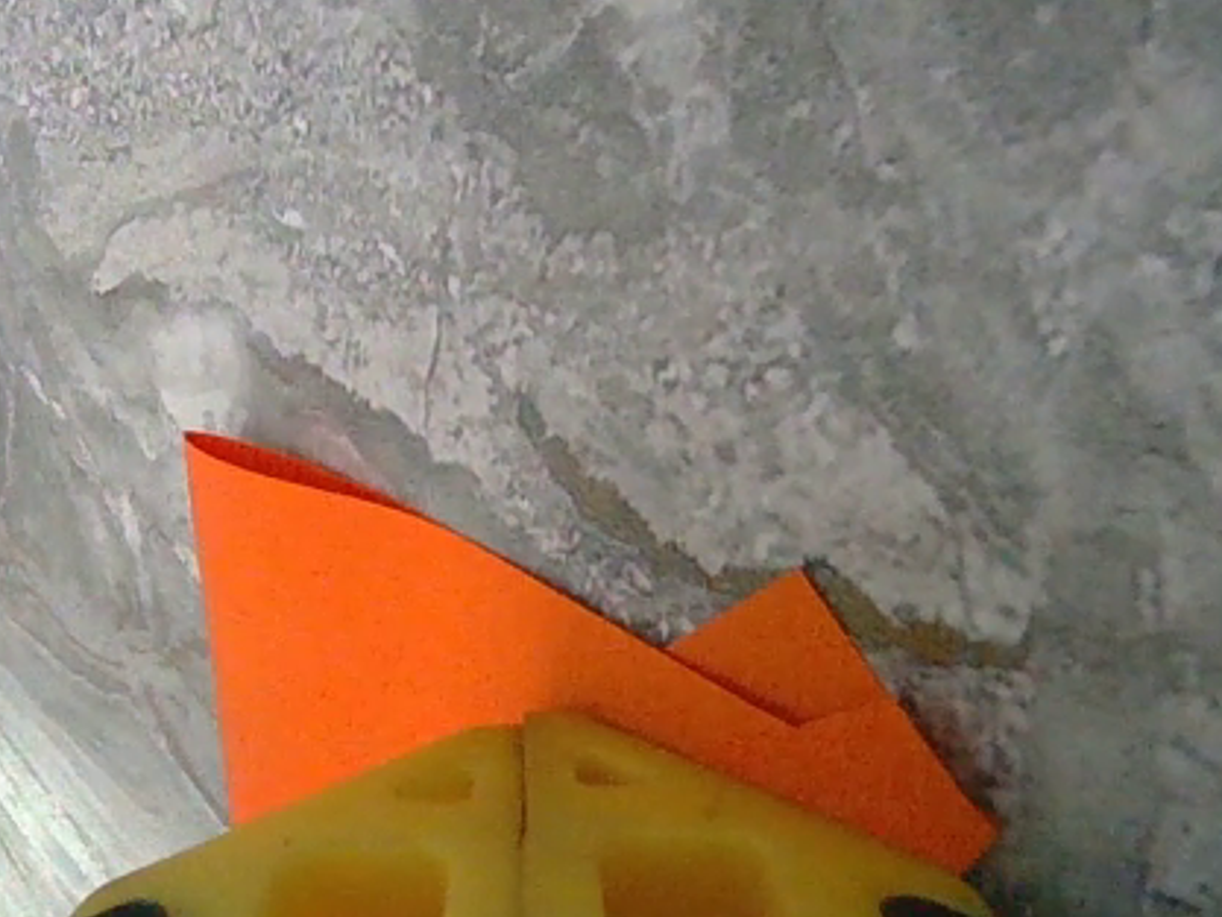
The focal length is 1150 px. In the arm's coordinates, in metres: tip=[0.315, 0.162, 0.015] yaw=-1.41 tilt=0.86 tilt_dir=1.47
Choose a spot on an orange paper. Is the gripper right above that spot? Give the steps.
Orange paper: pixel (370, 634)
Going straight down, the gripper lands at: (555, 761)
Offset right in the picture ≈ -0.024 m
Offset up in the picture ≈ 0.004 m
Picture right, in the arm's axes = (cos(yaw), sin(yaw)) = (cos(-1.41), sin(-1.41)) = (0.160, -0.987)
Picture up, in the arm's axes = (-sin(yaw), cos(yaw)) = (0.987, 0.160)
Move = offset right × picture right + offset up × picture up = -0.024 × (0.160, -0.987) + 0.004 × (0.987, 0.160) = (0.000, 0.024) m
Target = tip + move = (0.315, 0.162) + (0.000, 0.024) = (0.315, 0.186) m
Distance to move = √(0.000² + 0.024²) = 0.024 m
Lined up (within 0.02 m)? 0.024 ≥ 0.02, so no
